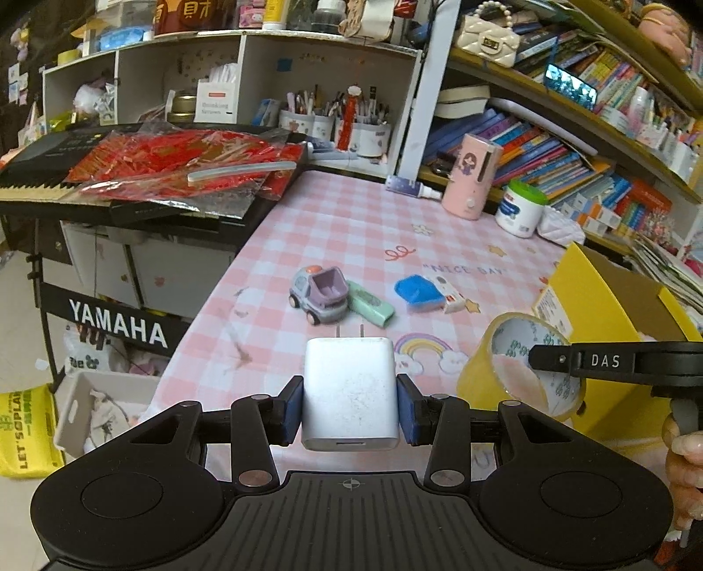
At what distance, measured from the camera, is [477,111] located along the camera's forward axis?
1.979 feet

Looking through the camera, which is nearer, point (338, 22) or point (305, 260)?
point (305, 260)

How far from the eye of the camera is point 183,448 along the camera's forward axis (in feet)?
0.217

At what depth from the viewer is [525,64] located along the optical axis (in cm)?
52.3

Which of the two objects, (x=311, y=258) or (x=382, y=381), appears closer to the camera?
(x=382, y=381)

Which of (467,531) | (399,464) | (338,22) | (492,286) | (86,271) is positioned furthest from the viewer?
(86,271)

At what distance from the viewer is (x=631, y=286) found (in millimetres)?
378

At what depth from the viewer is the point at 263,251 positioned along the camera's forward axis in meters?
0.413

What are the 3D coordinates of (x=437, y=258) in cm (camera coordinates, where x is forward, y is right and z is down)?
(48.6, 12.8, -6.7)

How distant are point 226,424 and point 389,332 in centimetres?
26.5

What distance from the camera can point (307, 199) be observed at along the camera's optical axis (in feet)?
1.828

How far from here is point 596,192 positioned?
0.703m

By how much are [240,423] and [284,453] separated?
0.165m

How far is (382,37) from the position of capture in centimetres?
46.0

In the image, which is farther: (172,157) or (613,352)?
(172,157)

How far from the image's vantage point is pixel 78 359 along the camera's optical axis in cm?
87.5

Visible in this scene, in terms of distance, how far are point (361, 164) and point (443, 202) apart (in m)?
0.251

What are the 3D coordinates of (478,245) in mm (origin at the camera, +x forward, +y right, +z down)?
(555, 225, -103)

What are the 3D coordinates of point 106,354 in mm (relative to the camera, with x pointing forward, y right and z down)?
(891, -852, 177)

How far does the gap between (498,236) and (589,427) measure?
0.445 meters

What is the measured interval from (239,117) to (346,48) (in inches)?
14.83

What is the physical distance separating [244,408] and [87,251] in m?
1.325

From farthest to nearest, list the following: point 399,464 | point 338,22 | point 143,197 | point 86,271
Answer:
point 86,271
point 338,22
point 143,197
point 399,464
